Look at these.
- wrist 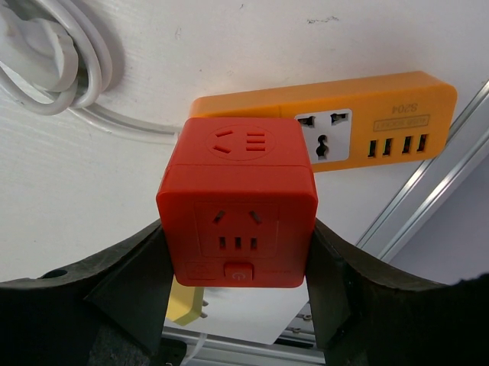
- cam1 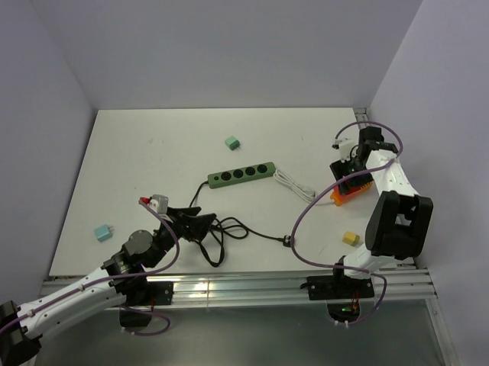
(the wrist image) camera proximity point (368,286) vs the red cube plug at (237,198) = point (368,286)
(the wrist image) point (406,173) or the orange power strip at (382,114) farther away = point (406,173)
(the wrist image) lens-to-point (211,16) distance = 0.169 meters
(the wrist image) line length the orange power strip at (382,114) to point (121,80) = 0.160 meters
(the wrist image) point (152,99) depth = 0.194 meters
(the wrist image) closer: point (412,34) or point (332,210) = point (412,34)
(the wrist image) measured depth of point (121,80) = 0.186 meters
